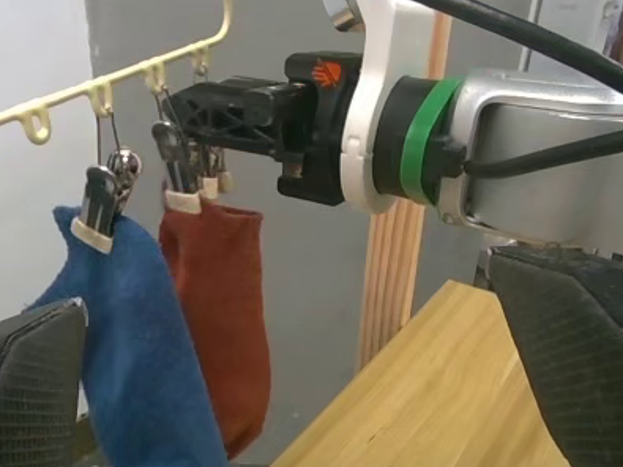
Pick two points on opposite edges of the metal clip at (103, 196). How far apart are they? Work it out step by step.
Actual span ≈ 1.8 cm
Opposite edges: (86, 189), (126, 205)
Span in the image = √((126 − 86)² + (205 − 189)²) = 43 px
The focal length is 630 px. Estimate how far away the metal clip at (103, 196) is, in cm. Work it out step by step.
Depth = focal length × actual span / span in the image = 630 × 1.8 / 43 = 26.4 cm
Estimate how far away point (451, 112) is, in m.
0.23
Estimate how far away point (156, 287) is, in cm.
27.6
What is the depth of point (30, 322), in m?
0.09
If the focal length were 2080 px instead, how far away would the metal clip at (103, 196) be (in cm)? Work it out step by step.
Depth = focal length × actual span / span in the image = 2080 × 1.8 / 43 = 87.1 cm
